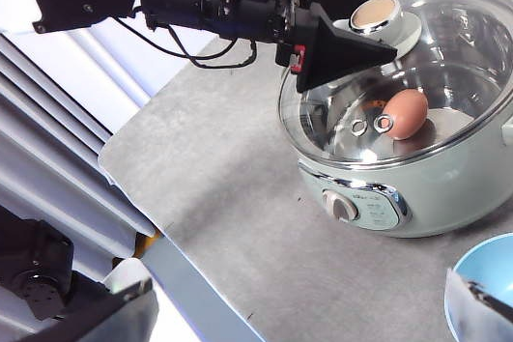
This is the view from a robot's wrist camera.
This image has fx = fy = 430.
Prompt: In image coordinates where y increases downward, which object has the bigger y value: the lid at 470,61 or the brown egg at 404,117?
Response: The brown egg.

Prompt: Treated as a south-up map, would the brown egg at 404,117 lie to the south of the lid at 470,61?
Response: No.

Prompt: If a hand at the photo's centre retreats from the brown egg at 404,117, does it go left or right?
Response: Left.

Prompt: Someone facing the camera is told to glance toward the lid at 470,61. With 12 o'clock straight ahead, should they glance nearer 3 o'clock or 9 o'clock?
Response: 9 o'clock.

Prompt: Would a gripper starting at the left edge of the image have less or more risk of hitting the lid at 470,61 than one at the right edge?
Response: Less.

